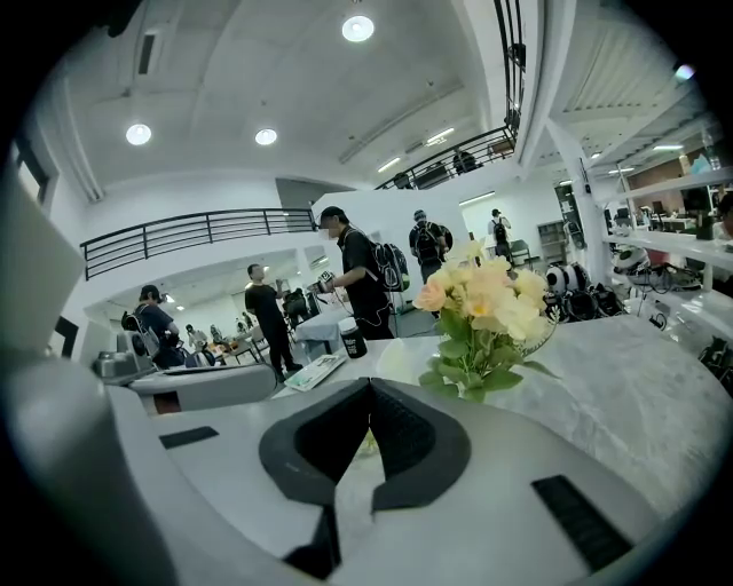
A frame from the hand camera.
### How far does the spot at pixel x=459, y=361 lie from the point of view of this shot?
173 mm

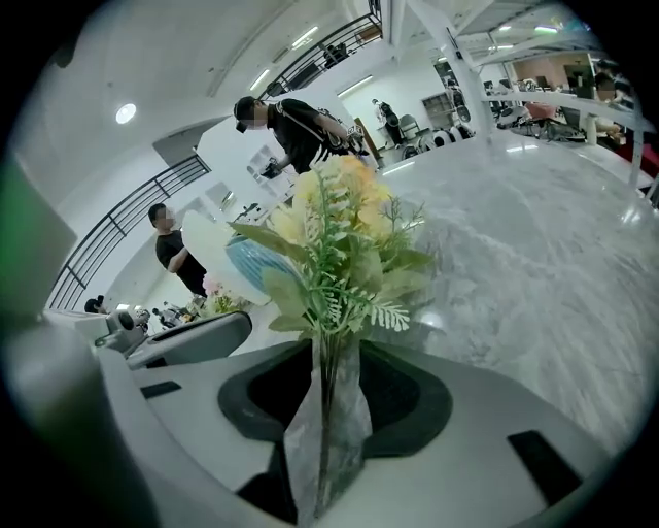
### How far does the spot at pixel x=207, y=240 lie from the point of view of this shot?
203 mm

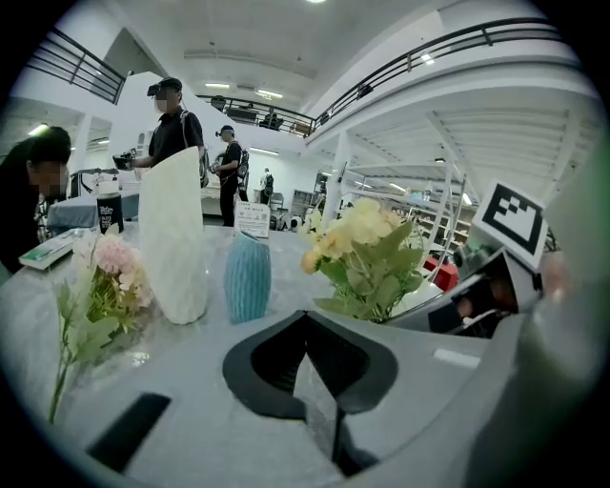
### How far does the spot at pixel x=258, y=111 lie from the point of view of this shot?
3791 mm

